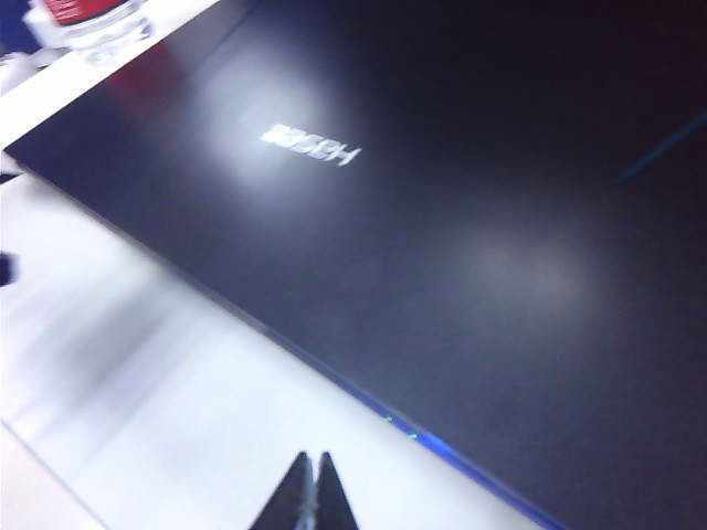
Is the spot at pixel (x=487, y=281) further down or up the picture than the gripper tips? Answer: The spot at pixel (x=487, y=281) is further up in the picture.
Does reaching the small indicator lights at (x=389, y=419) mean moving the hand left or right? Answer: I'm going with right.
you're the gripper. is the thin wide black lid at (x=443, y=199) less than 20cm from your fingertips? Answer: Yes
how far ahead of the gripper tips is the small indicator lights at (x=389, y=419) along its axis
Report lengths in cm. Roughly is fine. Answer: That'd be 3cm.
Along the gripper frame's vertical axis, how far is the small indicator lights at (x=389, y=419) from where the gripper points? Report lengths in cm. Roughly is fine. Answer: It's 3cm down in the gripper's frame.
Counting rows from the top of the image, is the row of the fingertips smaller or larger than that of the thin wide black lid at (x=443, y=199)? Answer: The row number is larger for the fingertips.
